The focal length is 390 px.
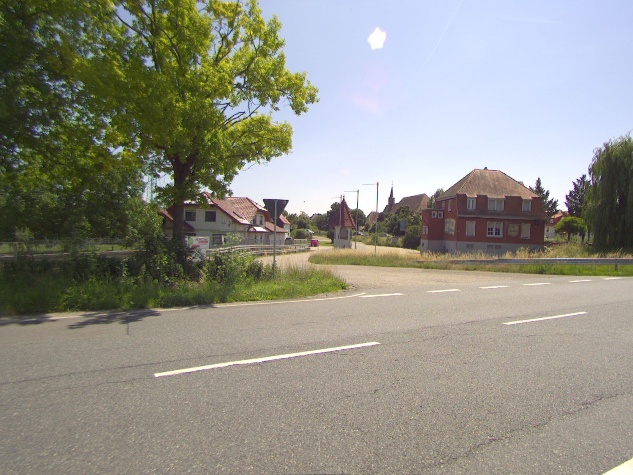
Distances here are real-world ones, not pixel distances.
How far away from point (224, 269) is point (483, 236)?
5242cm

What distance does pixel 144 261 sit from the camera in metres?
11.2

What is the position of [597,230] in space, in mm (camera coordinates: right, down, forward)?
(34475, -757, 47186)

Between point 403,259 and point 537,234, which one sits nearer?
point 403,259

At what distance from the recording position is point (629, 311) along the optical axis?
8.35m

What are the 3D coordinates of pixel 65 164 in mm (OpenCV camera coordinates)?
(-9818, -2743, 15398)

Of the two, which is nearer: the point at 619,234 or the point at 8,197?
the point at 8,197

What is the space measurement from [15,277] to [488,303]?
406 inches

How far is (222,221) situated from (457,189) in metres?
33.7

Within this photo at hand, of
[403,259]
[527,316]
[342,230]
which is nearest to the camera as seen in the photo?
[527,316]

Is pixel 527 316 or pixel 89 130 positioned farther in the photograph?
pixel 89 130

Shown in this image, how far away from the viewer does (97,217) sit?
3361 cm

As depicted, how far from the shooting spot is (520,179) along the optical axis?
6302cm

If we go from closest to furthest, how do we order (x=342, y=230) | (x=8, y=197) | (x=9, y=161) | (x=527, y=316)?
1. (x=527, y=316)
2. (x=9, y=161)
3. (x=8, y=197)
4. (x=342, y=230)

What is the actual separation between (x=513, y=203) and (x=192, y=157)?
176 ft

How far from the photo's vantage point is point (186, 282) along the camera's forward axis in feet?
36.8

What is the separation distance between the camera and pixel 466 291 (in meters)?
11.0

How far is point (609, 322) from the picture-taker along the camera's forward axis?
7.21 meters

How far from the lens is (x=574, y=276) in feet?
52.9

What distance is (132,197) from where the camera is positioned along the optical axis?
39.3 meters

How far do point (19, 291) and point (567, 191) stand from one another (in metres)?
76.0

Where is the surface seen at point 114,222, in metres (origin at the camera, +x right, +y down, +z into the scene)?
(-18.67, -1.30, 36.26)

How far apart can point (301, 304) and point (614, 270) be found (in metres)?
18.7
